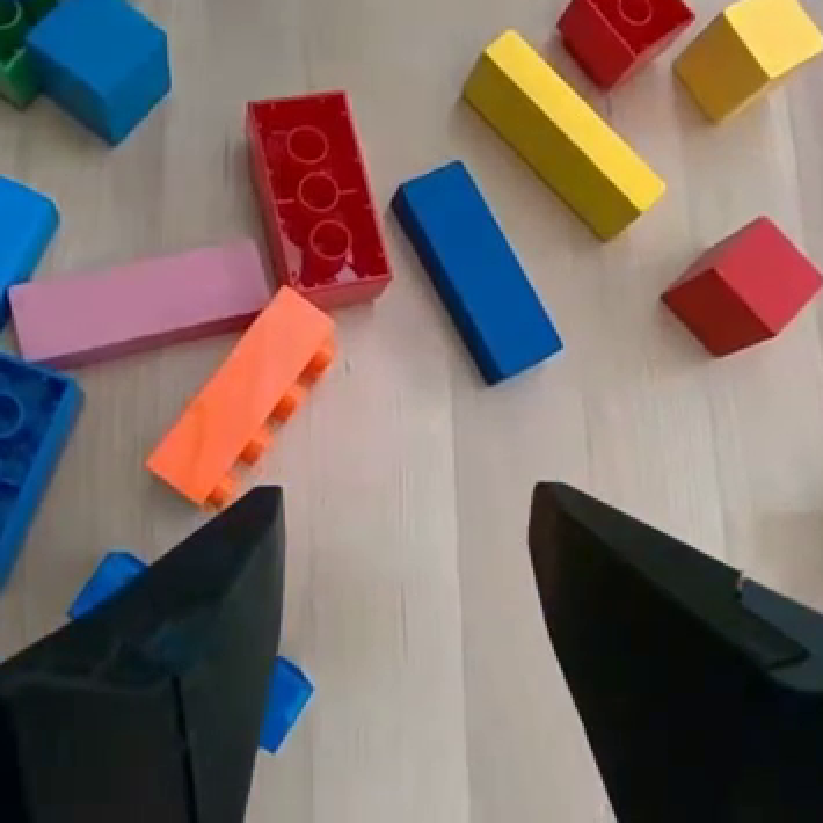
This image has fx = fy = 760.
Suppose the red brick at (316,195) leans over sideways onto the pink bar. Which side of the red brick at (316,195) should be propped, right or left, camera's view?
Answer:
left
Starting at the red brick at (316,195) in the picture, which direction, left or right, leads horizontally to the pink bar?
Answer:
left
